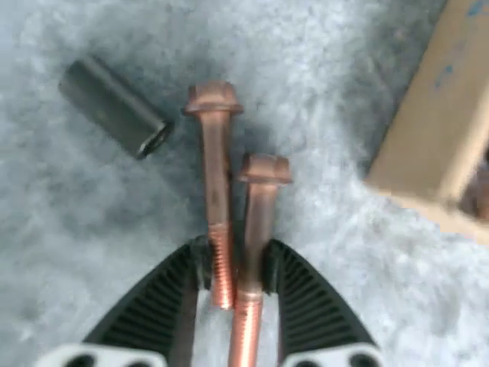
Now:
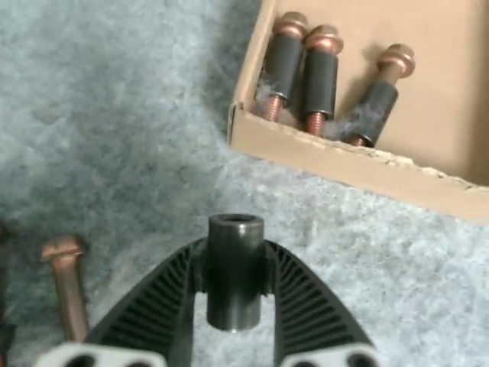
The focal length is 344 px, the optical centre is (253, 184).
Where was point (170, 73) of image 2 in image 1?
[298, 66]
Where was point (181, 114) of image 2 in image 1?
[306, 131]
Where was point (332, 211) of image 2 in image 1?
[485, 292]
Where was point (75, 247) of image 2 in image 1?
hidden
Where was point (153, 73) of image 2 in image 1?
[275, 64]
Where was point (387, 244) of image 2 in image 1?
out of view
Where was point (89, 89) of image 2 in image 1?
[186, 80]
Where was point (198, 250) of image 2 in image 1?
on the gripper
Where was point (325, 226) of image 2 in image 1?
[471, 310]
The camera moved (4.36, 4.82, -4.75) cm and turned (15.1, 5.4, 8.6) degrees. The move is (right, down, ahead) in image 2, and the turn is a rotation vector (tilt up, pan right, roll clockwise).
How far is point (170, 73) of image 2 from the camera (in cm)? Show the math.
Match in image 1: (298, 66)
Lens distortion: small
Without the rotation = (298, 66) rotated by (-15.1, -5.4, -8.6) degrees = (253, 158)
Shift in y = 158 - 73 = 85 px
Pixels from centre = 158 - 184 = -26 px
Depth = (focal length × move down - pixels from centre × move ahead) / shift = (344 × 4.82 - (-26) × (-4.75)) / 85 = (1658.08 - 123.5) / 85 = 1534.58 / 85 = 18.1 cm
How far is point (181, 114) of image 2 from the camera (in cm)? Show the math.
Match in image 1: (306, 131)
Lens distortion: small
Without the rotation = (306, 131) rotated by (-15.1, -5.4, -8.6) degrees = (271, 217)
Shift in y = 217 - 114 = 103 px
Pixels from centre = 217 - 184 = 33 px
Depth = (focal length × move down - pixels from centre × move ahead) / shift = (344 × 4.82 - 33 × (-4.75)) / 103 = (1658.08 - (-156.75)) / 103 = 1814.83 / 103 = 17.6 cm
